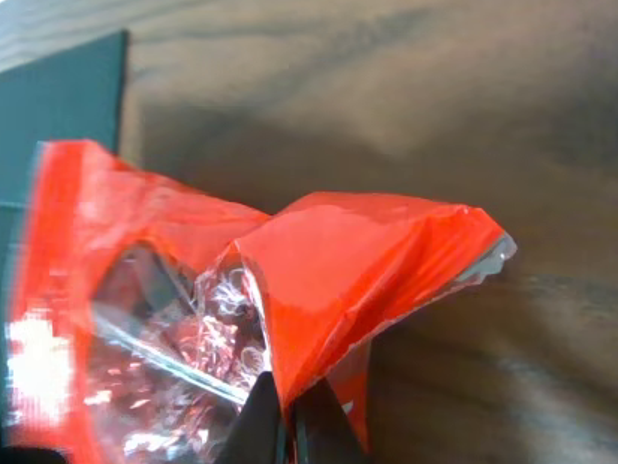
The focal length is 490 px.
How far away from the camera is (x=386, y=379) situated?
12.3cm

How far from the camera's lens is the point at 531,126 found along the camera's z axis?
10.6 centimetres

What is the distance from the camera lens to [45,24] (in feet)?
0.793

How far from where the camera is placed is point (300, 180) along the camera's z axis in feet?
0.463

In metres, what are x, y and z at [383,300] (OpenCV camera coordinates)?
(0.014, 0.013, 0.091)

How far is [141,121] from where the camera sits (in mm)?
188

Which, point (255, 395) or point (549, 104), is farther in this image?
point (549, 104)

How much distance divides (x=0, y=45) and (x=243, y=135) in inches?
8.42

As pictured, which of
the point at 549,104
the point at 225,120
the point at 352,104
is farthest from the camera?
the point at 225,120

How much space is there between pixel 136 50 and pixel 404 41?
11.9 centimetres

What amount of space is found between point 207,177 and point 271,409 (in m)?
0.103

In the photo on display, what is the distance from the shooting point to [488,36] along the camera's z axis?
0.112m

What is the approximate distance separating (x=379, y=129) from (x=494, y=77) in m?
0.030

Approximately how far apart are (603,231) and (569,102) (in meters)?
0.027

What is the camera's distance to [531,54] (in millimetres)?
107

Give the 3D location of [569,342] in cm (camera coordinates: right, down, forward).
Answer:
(5.2, 2.2, 10.0)

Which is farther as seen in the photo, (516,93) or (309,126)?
(309,126)

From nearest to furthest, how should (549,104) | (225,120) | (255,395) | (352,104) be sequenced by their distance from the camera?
1. (255,395)
2. (549,104)
3. (352,104)
4. (225,120)

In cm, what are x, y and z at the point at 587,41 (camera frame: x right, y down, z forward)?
(5.7, -3.9, 10.1)

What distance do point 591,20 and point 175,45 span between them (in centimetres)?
13.5

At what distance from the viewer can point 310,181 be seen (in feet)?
0.456

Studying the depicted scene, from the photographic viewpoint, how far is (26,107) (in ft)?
0.810
